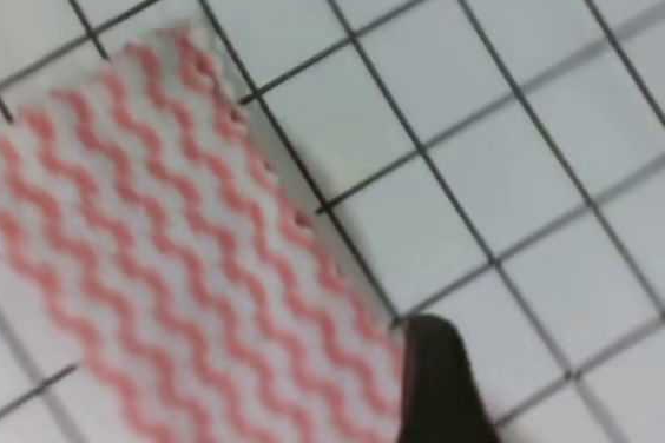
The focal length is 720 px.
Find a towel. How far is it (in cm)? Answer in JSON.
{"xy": [170, 244], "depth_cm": 24.3}
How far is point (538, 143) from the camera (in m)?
0.252
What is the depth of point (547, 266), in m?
0.251
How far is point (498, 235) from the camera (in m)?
0.251
